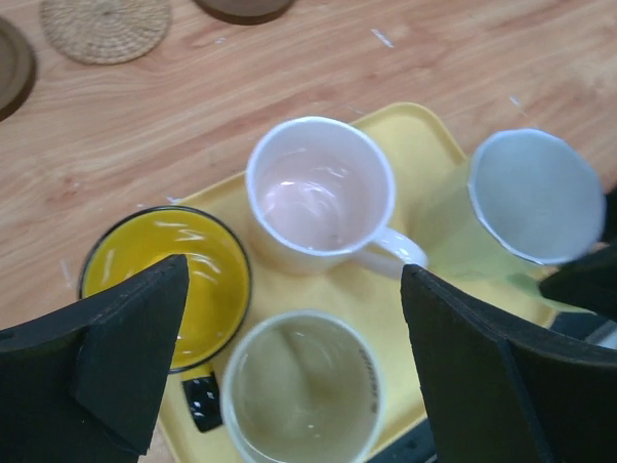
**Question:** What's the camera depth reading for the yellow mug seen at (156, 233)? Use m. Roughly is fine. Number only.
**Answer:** 0.23

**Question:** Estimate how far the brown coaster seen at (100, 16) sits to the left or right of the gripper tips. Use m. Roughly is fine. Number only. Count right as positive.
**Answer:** -0.18

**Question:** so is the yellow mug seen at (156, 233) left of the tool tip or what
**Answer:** yes

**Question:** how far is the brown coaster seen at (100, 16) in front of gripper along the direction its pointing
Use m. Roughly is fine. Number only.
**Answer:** 0.27

